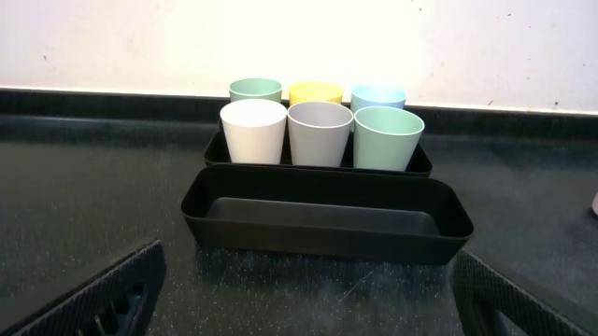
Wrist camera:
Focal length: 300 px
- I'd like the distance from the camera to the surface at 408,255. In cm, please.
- Approximately 27.3 centimeters.
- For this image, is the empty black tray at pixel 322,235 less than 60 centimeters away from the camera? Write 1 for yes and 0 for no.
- 1
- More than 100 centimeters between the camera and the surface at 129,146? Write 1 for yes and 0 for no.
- 0
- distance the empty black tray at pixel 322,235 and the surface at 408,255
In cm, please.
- 8.1 centimeters
